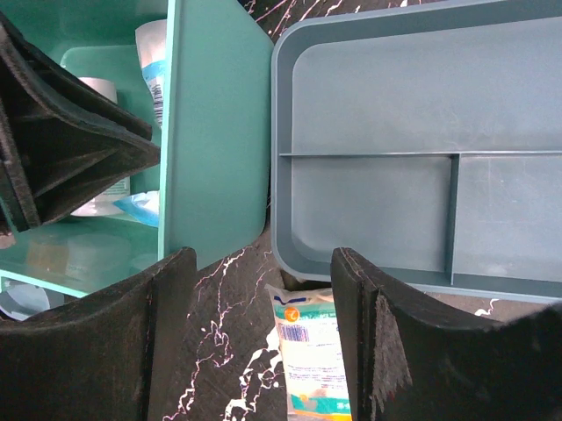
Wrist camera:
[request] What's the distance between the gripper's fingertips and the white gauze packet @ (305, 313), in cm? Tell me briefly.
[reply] The distance separating the white gauze packet @ (305, 313) from the fingertips is 8.6 centimetres.
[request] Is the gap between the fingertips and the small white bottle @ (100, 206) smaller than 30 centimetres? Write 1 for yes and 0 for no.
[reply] 1
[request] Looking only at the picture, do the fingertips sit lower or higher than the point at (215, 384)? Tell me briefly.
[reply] In the picture, the fingertips appear higher than the point at (215, 384).
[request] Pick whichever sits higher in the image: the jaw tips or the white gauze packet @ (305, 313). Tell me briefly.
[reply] The jaw tips are higher in the image.
